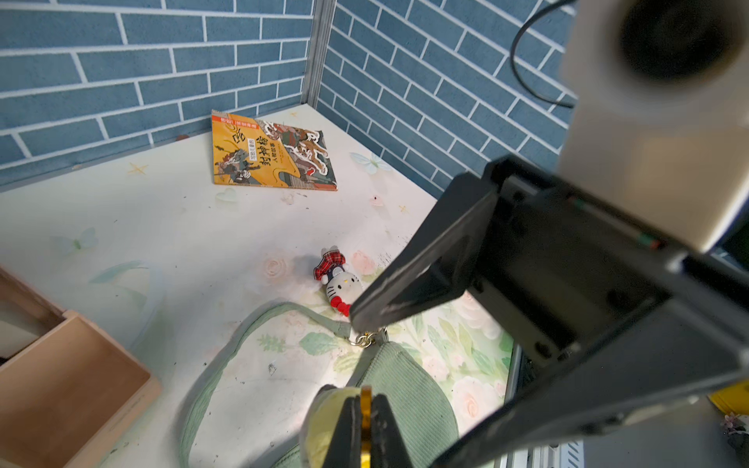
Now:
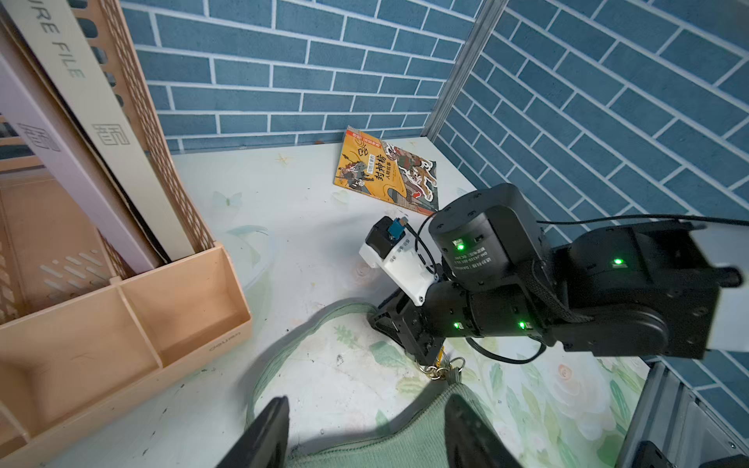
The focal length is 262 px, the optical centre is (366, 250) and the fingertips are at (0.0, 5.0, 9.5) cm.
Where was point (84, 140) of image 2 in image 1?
out of view
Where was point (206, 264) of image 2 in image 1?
[63, 342]
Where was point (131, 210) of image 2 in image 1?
out of view
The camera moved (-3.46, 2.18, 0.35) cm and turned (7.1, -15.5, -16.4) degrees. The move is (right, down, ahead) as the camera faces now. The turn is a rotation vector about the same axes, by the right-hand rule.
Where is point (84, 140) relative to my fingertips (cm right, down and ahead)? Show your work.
In image 1: out of view, so can't triangulate
Estimated depth ≈ 16.3 cm
Right of the camera ≈ -17.5 cm
Down from the camera ≈ -6.5 cm
Offset = (right, down, depth) − fingertips = (-17.5, -6.5, 16.3) − (0.0, 5.0, 9.5) = (-17.5, -11.5, 6.8) cm
Would closing now pinch that exact spot? no
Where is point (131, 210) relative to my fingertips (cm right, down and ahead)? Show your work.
In image 1: out of view, so can't triangulate
Estimated depth ≈ 20.4 cm
Right of the camera ≈ -18.2 cm
Down from the camera ≈ -3.0 cm
Offset = (right, down, depth) − fingertips = (-18.2, -3.0, 20.4) − (0.0, 5.0, 9.5) = (-18.2, -8.0, 10.9) cm
Would closing now pinch that exact spot? no
